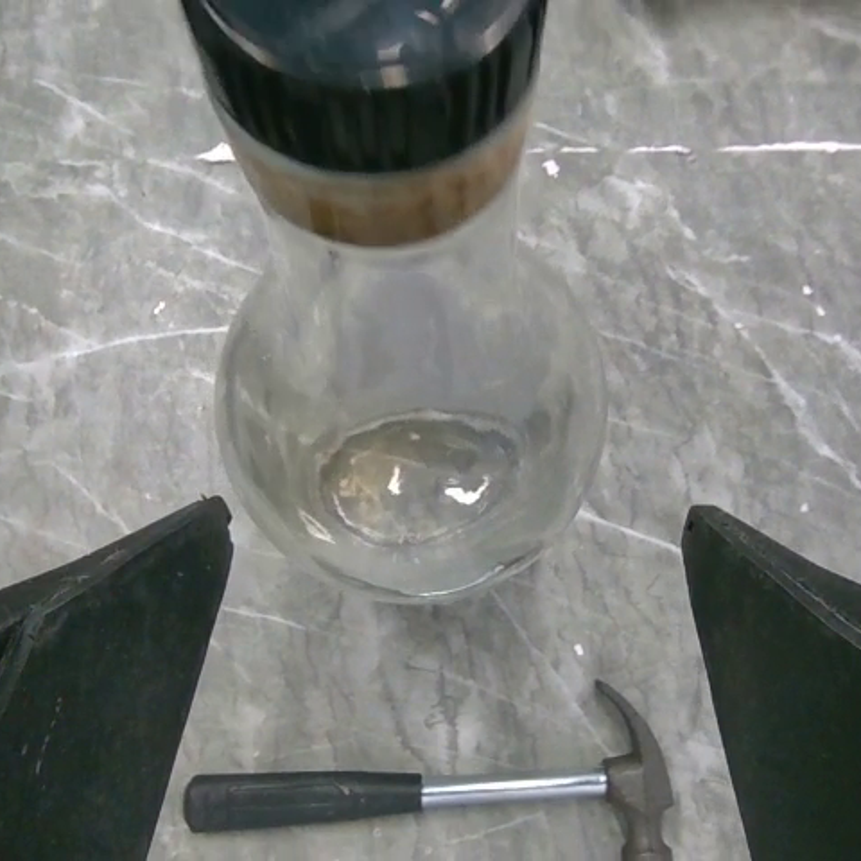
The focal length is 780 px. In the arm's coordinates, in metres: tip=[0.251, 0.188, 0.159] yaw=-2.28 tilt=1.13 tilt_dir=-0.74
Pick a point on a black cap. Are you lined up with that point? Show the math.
Black cap: pixel (365, 85)
Going straight down, the gripper lands at: (446, 577)
Gap right in the picture ≈ -0.007 m
Gap up in the picture ≈ 0.018 m
Picture right, in the arm's axes = (cos(yaw), sin(yaw)) = (cos(-2.28), sin(-2.28)) = (-0.651, -0.759)
Picture up, in the arm's axes = (-sin(yaw), cos(yaw)) = (0.759, -0.651)
Move = gap right × picture right + gap up × picture up = -0.007 × (-0.651, -0.759) + 0.018 × (0.759, -0.651) = (0.018, -0.006) m
Goal = tip + move = (0.251, 0.188) + (0.018, -0.006) = (0.269, 0.182) m
Distance to move = √(0.018² + (-0.006)²) = 0.019 m
Lined up (within 0.02 m)? 0.019 < 0.02, so yes
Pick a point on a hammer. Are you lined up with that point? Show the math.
Hammer: pixel (232, 802)
Going straight down, the gripper lands at: (446, 577)
Gap right in the picture ≈ -0.071 m
Gap up in the picture ≈ -0.077 m
Picture right, in the arm's axes = (cos(yaw), sin(yaw)) = (cos(-2.28), sin(-2.28)) = (-0.651, -0.759)
Picture up, in the arm's axes = (-sin(yaw), cos(yaw)) = (0.759, -0.651)
Move = gap right × picture right + gap up × picture up = -0.071 × (-0.651, -0.759) + (-0.077) × (0.759, -0.651) = (-0.012, 0.104) m
Goal = tip + move = (0.251, 0.188) + (-0.012, 0.104) = (0.239, 0.292) m
Distance to move = √((-0.012)² + 0.104²) = 0.105 m
Lined up (within 0.02 m)? 0.105 ≥ 0.02, so no
